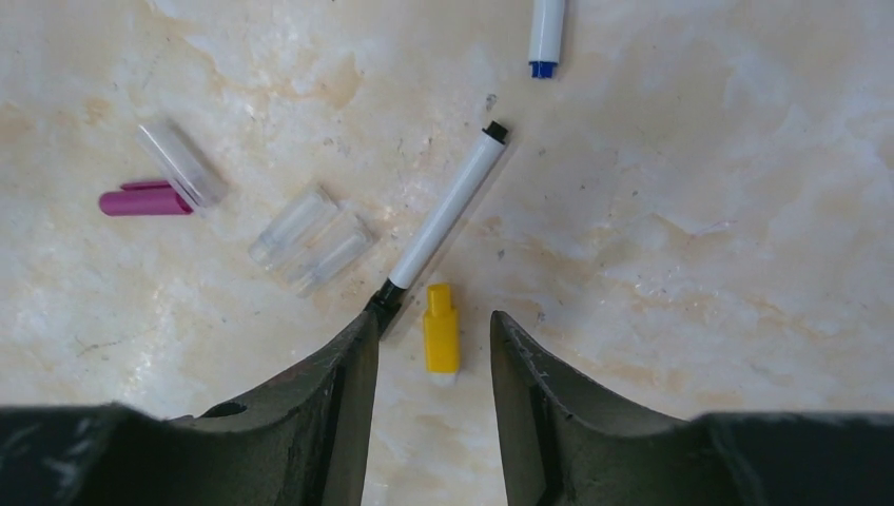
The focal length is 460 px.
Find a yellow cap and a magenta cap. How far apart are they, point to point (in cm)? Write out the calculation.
Yellow cap: pixel (439, 320), depth ≈ 17.8 cm
Magenta cap: pixel (147, 197), depth ≈ 19.0 cm
Difference in the image plane ≈ 13.3 cm
Depth difference = 19.0 - 17.8 = 1.2 cm
Straight-line distance = sqrt(difference in the image plane^2 + depth difference^2) = sqrt(13.3^2 + 1.2^2) = 13.4 cm
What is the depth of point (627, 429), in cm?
6.1
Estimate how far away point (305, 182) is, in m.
0.185
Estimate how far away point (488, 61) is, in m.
0.159
